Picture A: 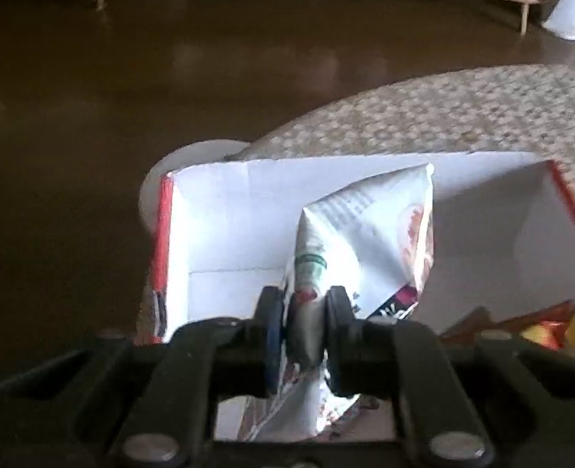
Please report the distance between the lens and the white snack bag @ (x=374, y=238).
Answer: The white snack bag @ (x=374, y=238) sits about 19 centimeters away.
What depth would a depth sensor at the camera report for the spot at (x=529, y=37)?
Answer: It's about 167 centimeters away.
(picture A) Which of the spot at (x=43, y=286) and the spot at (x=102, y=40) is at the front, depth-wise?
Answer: The spot at (x=43, y=286) sits closer.
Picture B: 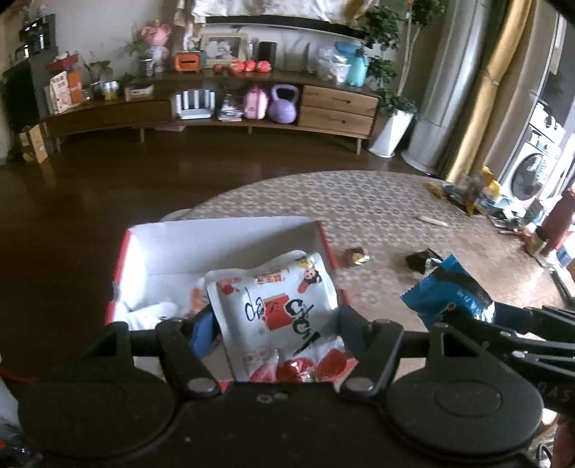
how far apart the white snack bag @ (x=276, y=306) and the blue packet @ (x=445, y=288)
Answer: approx 11 centimeters
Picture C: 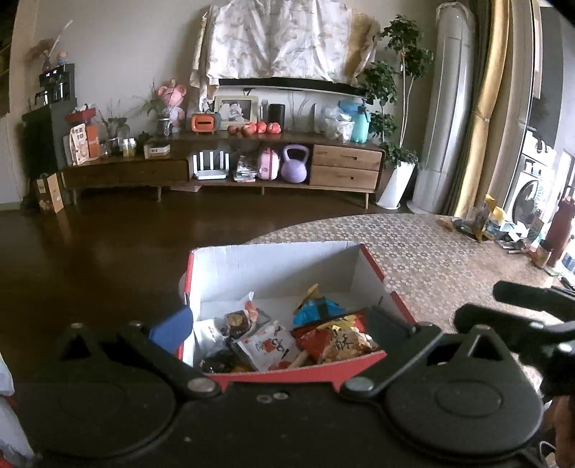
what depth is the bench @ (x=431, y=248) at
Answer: Close to 65 centimeters.
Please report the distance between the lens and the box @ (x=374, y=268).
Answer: I'd say 39 centimeters.
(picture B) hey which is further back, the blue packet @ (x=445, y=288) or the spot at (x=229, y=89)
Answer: Probably the spot at (x=229, y=89).
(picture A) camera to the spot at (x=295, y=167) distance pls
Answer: It's 34 centimeters away.
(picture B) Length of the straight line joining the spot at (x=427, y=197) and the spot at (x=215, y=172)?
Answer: They're about 118 centimeters apart.
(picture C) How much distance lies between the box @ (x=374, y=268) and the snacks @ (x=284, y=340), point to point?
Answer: About 17 centimeters, straight-line.
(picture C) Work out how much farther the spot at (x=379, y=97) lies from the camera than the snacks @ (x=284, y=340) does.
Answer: Looks like 128 centimeters.
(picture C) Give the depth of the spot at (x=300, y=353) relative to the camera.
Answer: 34 centimeters from the camera.
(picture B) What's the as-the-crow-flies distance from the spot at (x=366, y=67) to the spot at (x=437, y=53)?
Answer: Around 58 centimeters.
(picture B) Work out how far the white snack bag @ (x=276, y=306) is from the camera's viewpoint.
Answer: 13 centimeters, roughly.
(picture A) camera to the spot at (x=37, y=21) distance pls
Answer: The camera is 169 centimeters from the spot at (x=37, y=21).
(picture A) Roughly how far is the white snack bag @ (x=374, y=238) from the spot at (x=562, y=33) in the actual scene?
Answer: Roughly 198 centimeters.
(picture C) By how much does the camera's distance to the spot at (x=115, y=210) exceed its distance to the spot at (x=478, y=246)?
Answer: Estimated 107 centimeters.
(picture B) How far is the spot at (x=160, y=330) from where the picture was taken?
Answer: 9 centimeters.
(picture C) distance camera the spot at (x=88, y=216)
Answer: Around 166 centimeters.
